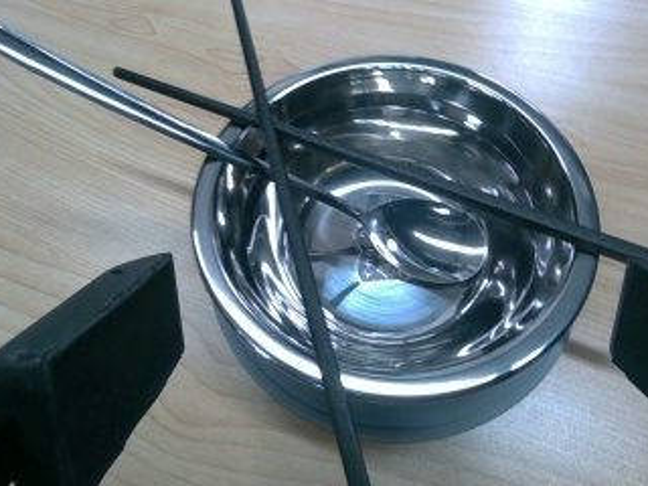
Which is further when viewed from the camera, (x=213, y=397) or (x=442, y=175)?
(x=442, y=175)

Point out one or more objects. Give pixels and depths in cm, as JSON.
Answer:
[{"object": "steel bowl", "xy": [537, 335], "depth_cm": 12.3}, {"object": "spoon", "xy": [424, 237], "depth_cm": 17.4}]

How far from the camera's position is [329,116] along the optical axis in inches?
7.38

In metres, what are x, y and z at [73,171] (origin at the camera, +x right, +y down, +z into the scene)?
(-0.124, -0.036, 0.227)

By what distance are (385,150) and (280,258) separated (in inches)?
2.71

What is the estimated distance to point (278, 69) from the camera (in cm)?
25.4

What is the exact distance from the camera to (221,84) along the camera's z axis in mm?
251

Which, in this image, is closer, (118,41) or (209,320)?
(209,320)

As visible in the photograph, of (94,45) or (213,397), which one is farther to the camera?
(94,45)

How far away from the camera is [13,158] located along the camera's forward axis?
23.4cm

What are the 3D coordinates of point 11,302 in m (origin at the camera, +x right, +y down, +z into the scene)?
(-0.132, 0.025, 0.196)

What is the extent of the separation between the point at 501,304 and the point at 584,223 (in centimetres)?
3.9

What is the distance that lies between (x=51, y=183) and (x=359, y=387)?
189mm

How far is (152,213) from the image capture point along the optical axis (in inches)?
8.35

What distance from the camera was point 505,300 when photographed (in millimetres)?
152

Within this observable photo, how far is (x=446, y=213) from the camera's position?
0.177m

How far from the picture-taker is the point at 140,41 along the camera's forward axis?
10.72 inches

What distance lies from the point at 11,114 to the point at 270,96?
166 millimetres
